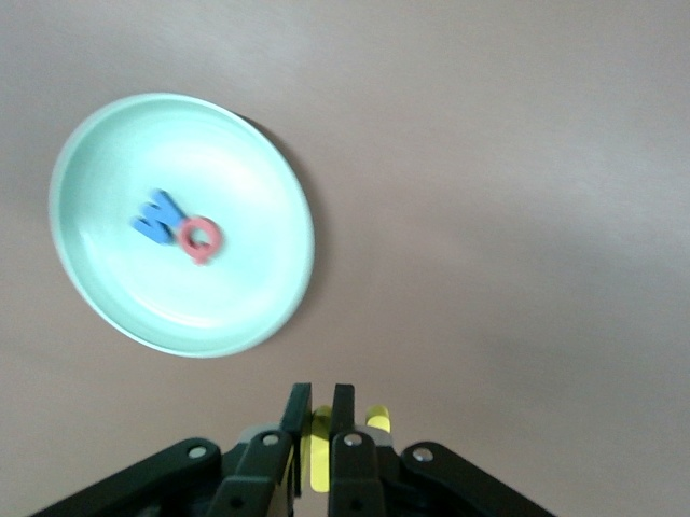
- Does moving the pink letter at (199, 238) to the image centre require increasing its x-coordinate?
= yes
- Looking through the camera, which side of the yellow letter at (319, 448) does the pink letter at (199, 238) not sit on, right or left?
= right
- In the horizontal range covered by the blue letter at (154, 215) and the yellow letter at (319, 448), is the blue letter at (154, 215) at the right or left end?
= left
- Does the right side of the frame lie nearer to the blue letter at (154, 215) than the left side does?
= no
